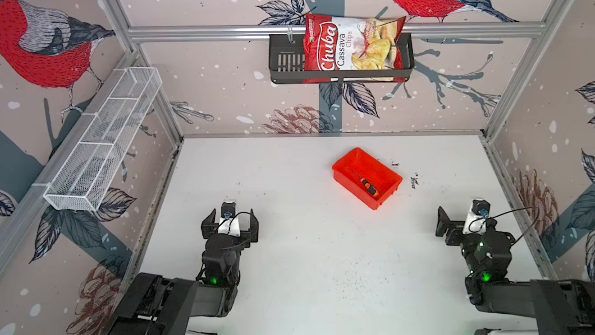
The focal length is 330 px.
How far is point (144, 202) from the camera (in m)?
1.092
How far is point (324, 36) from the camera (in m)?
0.882
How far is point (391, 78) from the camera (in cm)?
91.4
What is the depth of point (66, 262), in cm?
73.6
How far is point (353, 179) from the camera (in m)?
1.034
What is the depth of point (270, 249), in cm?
95.3
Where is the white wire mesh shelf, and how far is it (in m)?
(81, 183), 0.707 m
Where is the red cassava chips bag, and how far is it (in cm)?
(333, 42), 89.0 cm
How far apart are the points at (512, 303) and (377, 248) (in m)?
0.395
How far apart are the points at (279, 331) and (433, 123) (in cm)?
90.2
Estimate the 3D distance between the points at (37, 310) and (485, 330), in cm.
90.3
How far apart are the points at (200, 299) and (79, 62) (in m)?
0.643
